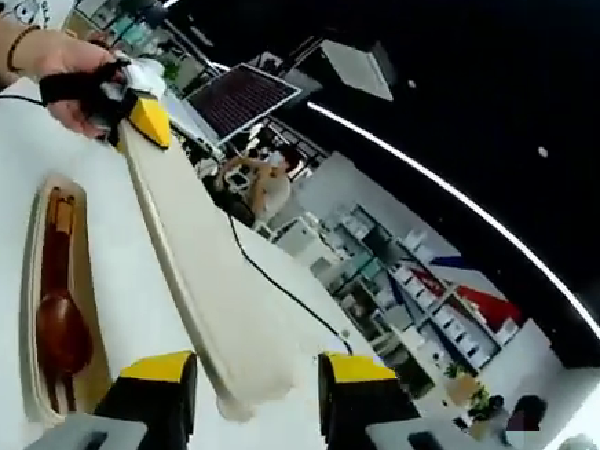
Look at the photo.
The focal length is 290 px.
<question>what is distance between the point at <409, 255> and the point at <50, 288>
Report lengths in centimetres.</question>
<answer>506.1 cm</answer>
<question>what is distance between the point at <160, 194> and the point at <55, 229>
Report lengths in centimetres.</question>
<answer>13.3 cm</answer>
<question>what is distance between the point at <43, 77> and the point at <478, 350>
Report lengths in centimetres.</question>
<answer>491.2 cm</answer>
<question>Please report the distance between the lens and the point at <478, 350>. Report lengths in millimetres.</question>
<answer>3507 mm</answer>
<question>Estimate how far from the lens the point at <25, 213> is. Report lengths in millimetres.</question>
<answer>167 mm</answer>
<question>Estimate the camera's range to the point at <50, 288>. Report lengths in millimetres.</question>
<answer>145 mm</answer>
